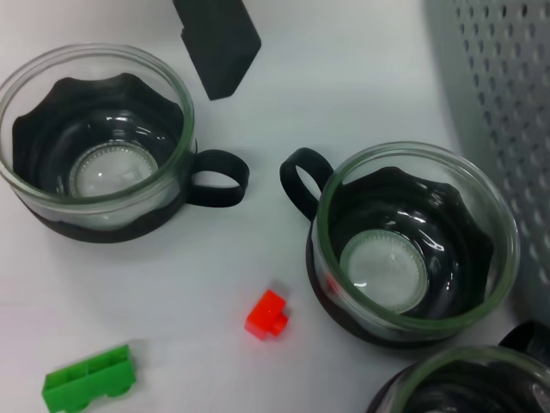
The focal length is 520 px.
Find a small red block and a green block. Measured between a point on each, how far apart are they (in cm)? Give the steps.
Small red block: pixel (267, 313), depth ≈ 20.7 cm
Green block: pixel (90, 379), depth ≈ 19.1 cm
Difference across the image ≈ 6.7 cm
Depth difference = 20.7 - 19.1 = 1.6 cm
Total distance = sqrt(difference across the image^2 + depth difference^2) = sqrt(6.7^2 + 1.6^2) = 6.9 cm
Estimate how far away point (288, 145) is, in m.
0.256
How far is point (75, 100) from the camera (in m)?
0.224
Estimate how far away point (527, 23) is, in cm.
19.2
